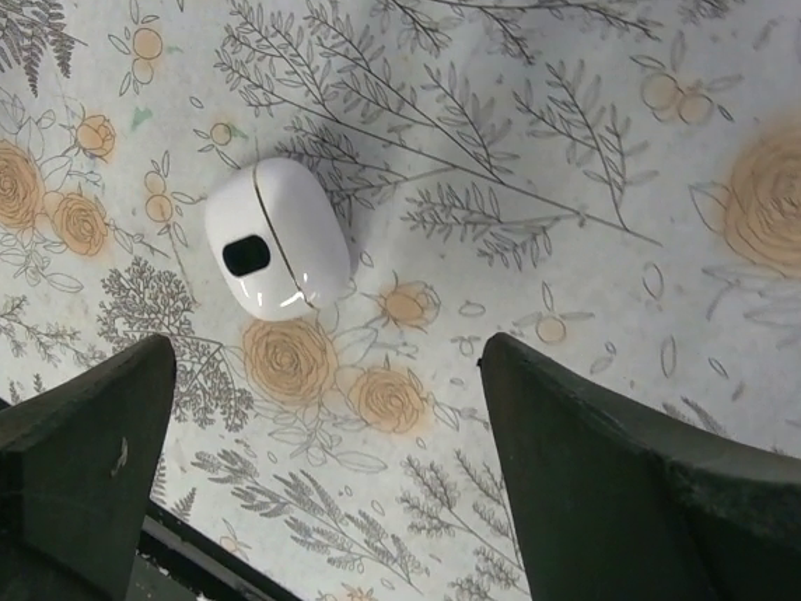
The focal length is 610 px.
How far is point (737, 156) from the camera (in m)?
0.163
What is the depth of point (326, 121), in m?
0.203
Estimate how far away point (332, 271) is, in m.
0.200
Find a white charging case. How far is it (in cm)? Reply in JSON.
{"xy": [273, 230], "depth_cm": 19.6}
